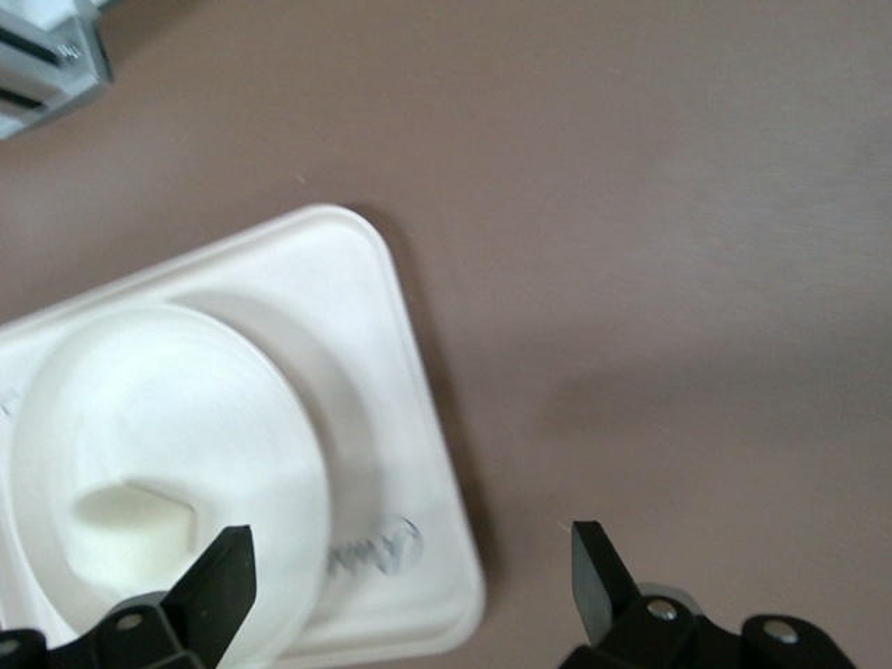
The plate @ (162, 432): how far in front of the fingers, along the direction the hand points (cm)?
13.3

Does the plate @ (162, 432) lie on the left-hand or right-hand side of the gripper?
left

